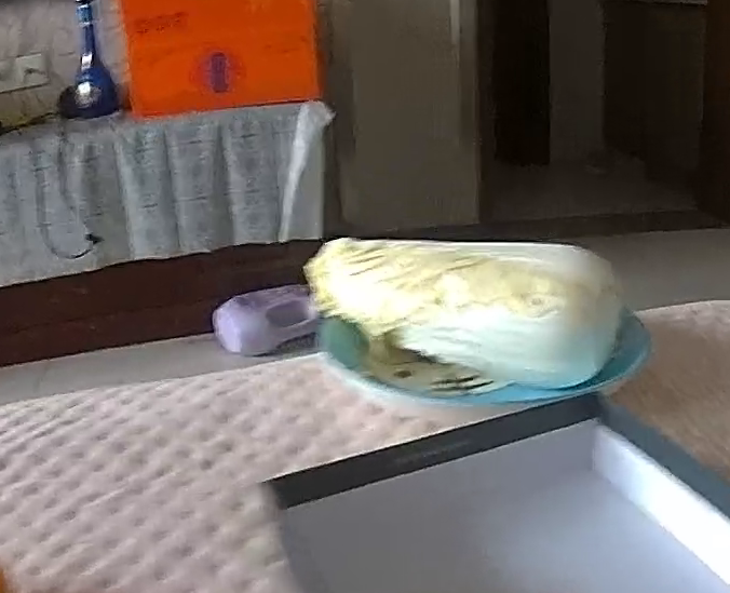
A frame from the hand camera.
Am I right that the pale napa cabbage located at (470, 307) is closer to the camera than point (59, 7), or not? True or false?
True
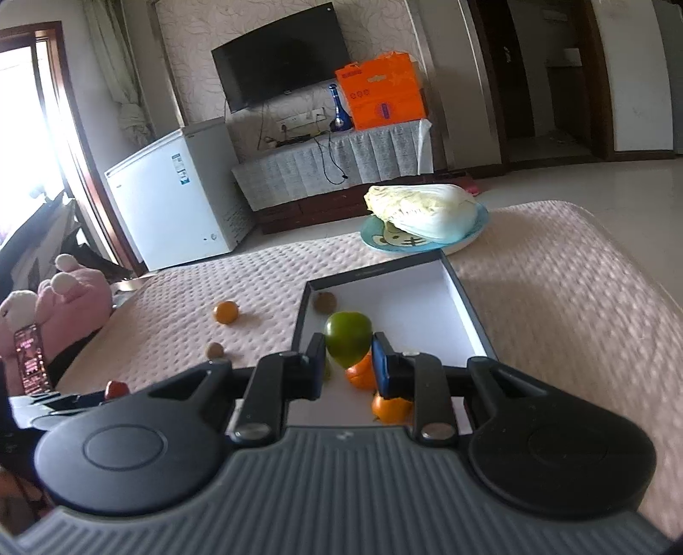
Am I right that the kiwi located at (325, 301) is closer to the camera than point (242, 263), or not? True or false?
True
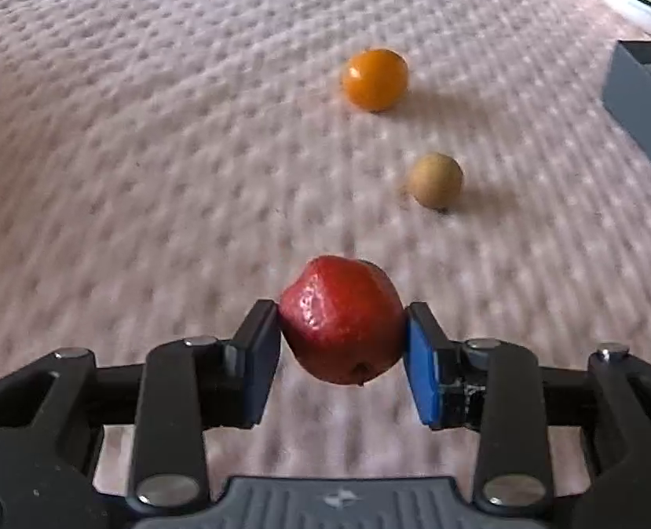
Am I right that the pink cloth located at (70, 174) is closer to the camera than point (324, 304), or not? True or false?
False
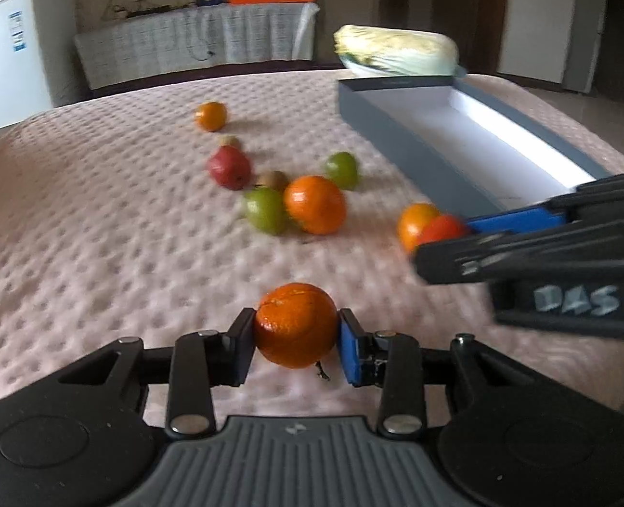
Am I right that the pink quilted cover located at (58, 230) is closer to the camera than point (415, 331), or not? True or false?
False
